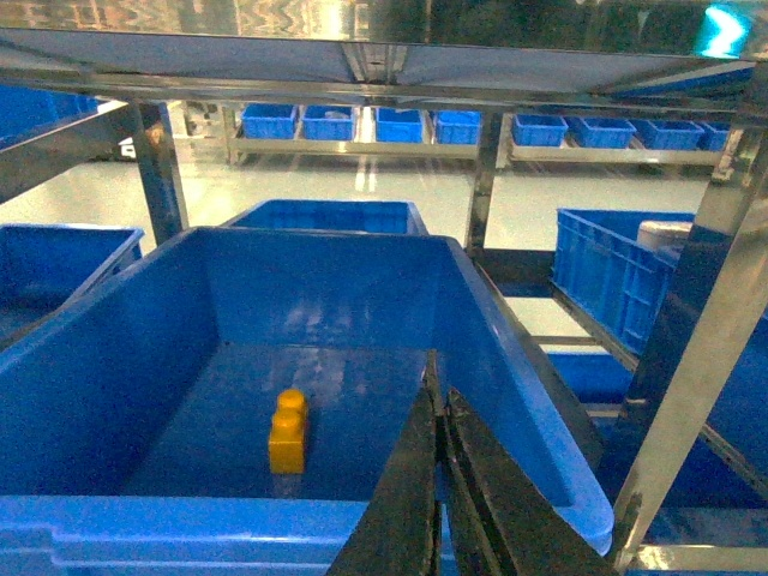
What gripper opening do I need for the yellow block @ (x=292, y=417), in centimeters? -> about 3 cm
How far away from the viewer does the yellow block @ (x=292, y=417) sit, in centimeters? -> about 45 cm
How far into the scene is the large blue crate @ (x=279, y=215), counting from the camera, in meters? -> about 1.09 m
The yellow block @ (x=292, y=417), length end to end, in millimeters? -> about 80 mm
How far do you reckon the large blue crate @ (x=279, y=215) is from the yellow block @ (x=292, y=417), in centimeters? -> about 72 cm
